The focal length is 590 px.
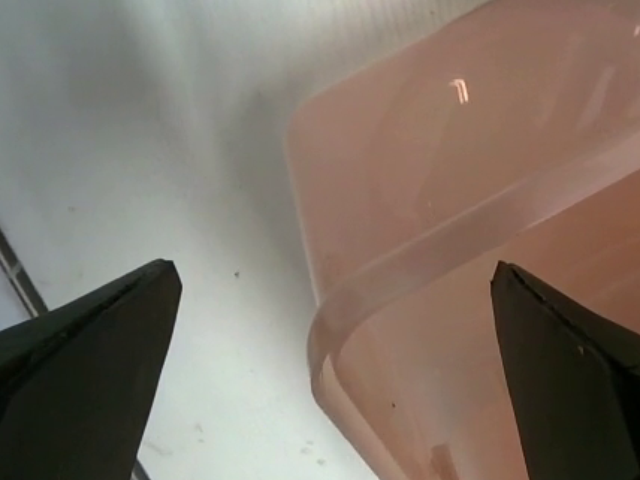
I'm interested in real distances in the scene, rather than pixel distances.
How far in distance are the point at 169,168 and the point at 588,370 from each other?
240 millimetres

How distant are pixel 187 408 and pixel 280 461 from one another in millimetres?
76

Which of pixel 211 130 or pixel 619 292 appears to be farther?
pixel 619 292

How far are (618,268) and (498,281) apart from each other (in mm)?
207

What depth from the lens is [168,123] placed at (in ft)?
0.919

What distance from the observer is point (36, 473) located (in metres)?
0.090

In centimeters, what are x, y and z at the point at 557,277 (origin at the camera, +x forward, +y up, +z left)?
(31.8, -2.1, -13.2)

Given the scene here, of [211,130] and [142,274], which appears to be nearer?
[142,274]

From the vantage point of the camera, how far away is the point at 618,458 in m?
0.078

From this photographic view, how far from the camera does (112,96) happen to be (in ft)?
0.891

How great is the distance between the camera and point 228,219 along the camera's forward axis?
307 millimetres

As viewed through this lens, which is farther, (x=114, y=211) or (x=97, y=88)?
(x=114, y=211)

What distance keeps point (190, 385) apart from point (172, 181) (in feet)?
0.431

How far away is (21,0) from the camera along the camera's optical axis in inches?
9.80

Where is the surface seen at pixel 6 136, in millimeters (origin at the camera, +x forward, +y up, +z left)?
(276, 48, 144)

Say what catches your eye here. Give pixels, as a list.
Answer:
- toolbox [554,186]

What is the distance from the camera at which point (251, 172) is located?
0.971 feet

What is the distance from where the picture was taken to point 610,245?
12.31 inches
